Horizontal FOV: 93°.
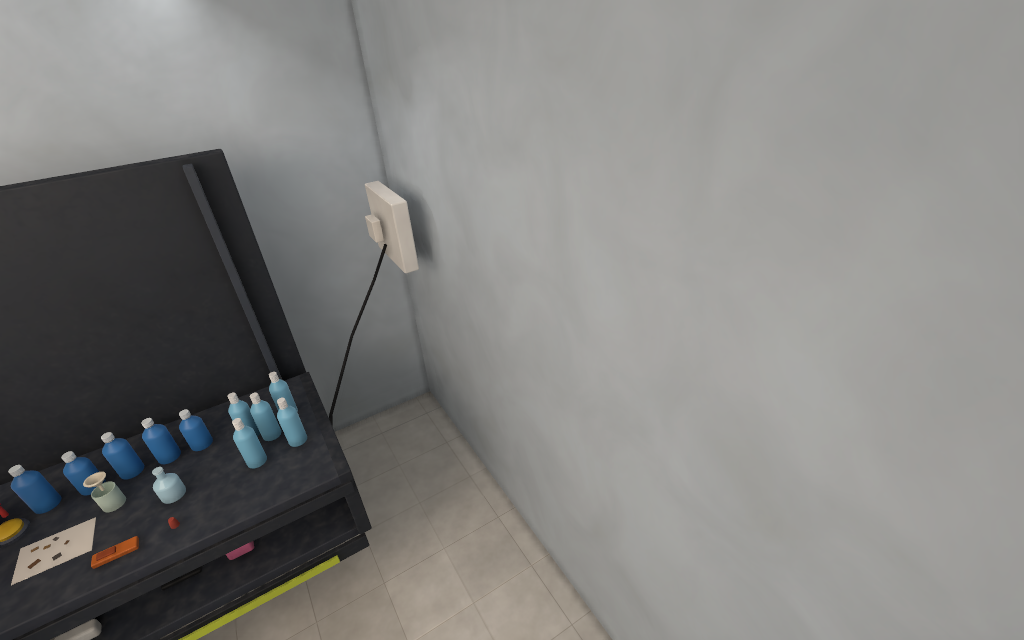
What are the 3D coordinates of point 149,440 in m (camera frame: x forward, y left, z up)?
(1.734, 1.292, -0.429)

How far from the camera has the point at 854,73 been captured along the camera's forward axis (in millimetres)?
610

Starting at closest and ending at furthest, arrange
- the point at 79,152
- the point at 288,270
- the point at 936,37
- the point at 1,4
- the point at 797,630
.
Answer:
the point at 936,37 < the point at 797,630 < the point at 1,4 < the point at 79,152 < the point at 288,270

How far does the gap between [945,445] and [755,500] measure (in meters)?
0.41

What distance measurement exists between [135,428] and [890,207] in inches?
97.76

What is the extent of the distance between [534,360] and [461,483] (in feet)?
4.07

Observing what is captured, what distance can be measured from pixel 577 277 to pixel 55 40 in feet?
6.44

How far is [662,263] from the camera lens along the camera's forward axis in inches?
39.70

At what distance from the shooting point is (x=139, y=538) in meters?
1.55

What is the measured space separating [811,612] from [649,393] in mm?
532

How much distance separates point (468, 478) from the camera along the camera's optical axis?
2.65 m

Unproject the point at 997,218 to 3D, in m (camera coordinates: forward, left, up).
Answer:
(0.541, -0.540, 0.113)

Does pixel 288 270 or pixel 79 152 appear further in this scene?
pixel 288 270

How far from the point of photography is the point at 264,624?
6.824ft

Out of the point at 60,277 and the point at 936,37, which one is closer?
the point at 936,37

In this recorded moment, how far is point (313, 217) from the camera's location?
2.37m

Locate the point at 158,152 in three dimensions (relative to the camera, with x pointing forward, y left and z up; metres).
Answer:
(1.946, 1.413, 0.670)

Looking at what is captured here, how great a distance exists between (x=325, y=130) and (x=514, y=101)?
1321 mm

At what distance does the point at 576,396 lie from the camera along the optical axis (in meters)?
1.52

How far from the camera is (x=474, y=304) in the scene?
2.02 m

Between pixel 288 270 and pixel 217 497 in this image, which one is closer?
pixel 217 497

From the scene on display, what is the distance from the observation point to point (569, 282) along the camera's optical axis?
4.388 feet

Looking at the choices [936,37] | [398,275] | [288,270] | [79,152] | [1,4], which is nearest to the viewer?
[936,37]
